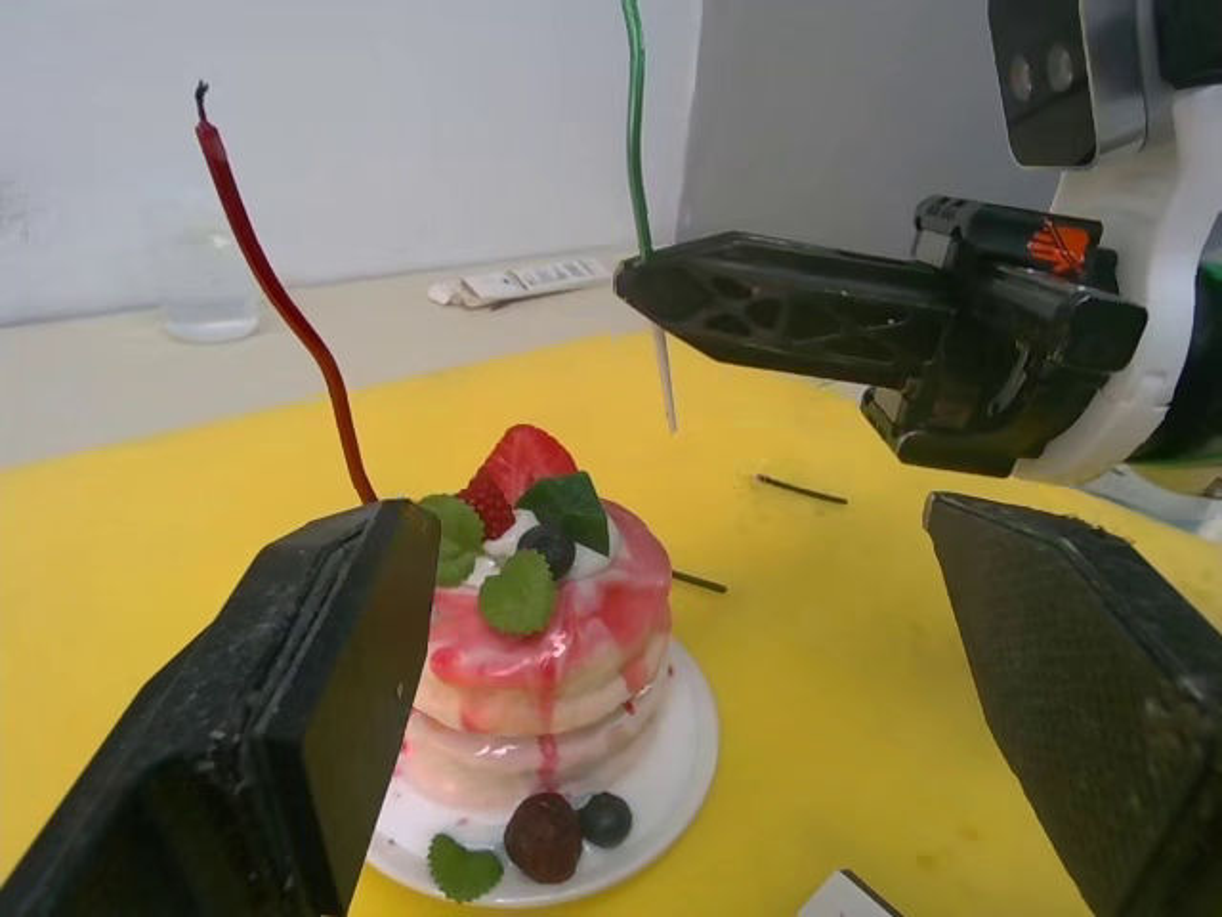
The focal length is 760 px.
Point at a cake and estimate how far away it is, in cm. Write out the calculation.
Position in the image: (537, 698)
Edges: (525, 796), (558, 444)
Apparent size = √((558 - 525)² + (796 - 444)²) = 354 px
True size ≈ 9.8 cm
Depth = focal length × true size / apparent size = 760 × 9.8 / 354 = 21.0 cm
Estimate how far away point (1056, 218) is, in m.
0.155
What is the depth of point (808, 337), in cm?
16.1
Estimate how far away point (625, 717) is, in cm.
21.3
